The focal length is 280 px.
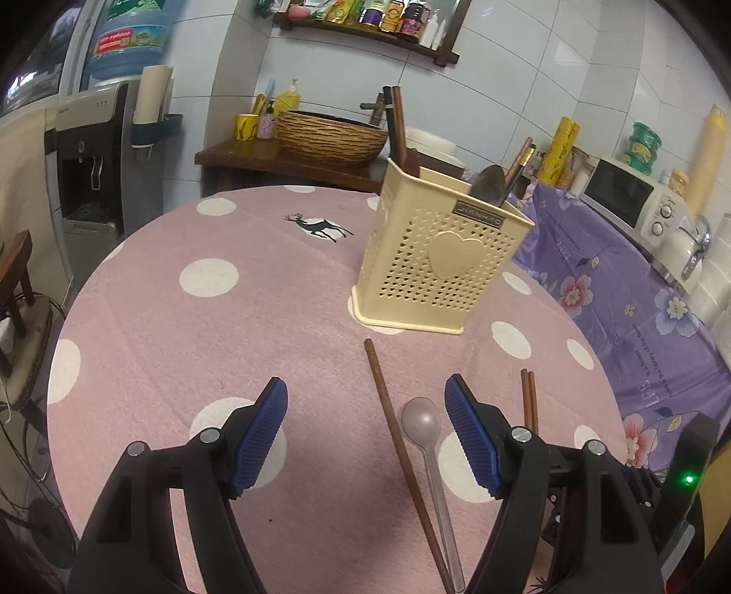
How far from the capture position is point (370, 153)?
0.785m

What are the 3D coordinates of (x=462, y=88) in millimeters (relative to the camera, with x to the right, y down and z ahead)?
(414, -943, 886)

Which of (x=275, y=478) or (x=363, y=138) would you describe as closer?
(x=275, y=478)

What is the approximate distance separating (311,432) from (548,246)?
3.468 feet

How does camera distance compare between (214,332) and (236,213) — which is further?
(236,213)

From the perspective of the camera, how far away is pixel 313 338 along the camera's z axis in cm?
25.1

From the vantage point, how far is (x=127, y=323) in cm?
19.0

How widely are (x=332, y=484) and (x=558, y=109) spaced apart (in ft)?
5.384

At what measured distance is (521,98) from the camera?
0.882 m

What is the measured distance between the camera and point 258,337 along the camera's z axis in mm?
232

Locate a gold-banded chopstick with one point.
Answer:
(521, 159)

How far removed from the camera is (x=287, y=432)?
176 mm

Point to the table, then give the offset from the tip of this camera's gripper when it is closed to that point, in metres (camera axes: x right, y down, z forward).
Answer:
(192, 329), offset (-0.154, -0.015, 0.084)

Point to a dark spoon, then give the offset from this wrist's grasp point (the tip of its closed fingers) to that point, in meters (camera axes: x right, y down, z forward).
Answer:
(491, 184), offset (0.128, -0.159, 0.117)

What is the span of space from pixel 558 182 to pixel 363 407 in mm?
1299

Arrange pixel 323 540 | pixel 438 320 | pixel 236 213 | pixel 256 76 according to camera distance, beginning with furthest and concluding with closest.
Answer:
1. pixel 256 76
2. pixel 236 213
3. pixel 438 320
4. pixel 323 540

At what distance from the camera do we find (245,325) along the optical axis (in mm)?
238

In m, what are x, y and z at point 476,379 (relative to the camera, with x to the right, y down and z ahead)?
(0.114, 0.075, 0.267)

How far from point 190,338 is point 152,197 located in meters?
0.838

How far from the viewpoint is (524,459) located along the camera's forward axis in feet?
0.199
